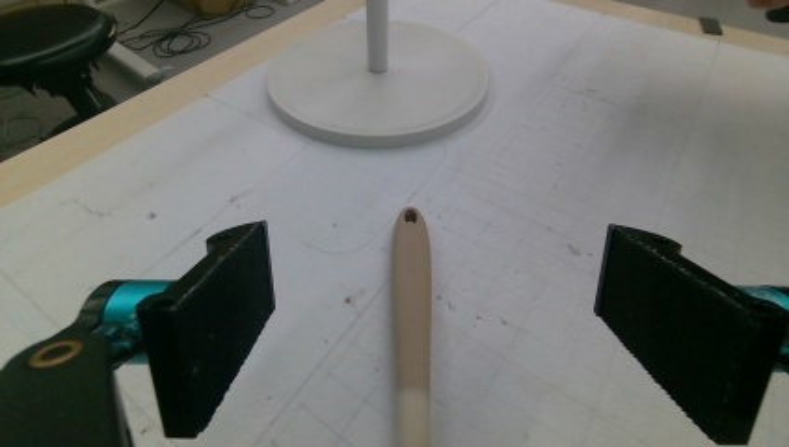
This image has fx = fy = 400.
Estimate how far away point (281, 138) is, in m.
0.332
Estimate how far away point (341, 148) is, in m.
0.325
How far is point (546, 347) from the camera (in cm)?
21.3
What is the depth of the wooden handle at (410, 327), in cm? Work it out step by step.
True size ≈ 1.8 cm
Edge pixels: (395, 327), (430, 327)
Apparent size = 430 - 395 = 35 px
Depth = focal length · true size / apparent size = 400 · 1.8 / 35 = 20.6 cm
